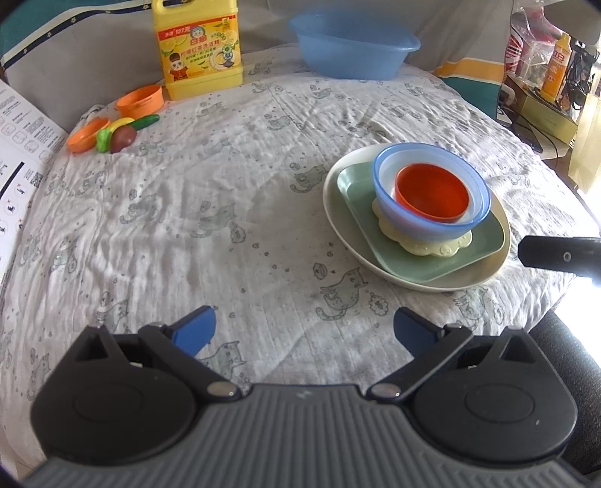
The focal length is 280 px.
Input: whats closer to the camera pixel (493, 243) or pixel (182, 133)
Return JSON.
Output: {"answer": "pixel (493, 243)"}
Input: Please determine how far apart pixel (307, 271) and pixel (493, 243) are. (Unit: m) Return JSON.
Output: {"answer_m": 0.169}
Input: Does the gap between the lens and pixel (370, 115) exceed 0.9 metres? Return JSON.
Output: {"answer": false}
Input: Tell me the distance between pixel (419, 279) and pixel (504, 224). (Unit: m) Return JSON.
Output: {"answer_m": 0.117}
Input: How far is pixel (249, 299) from where the picture was taken? (Unit: m) Return JSON.
Output: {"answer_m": 0.199}
Input: Calculate the distance from pixel (249, 299) to pixel (370, 115). (Unit: m) Return JSON.
Output: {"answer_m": 0.322}
Input: What's the distance from my viewpoint to pixel (307, 271)? (Unit: m) Return JSON.
Output: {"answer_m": 0.215}
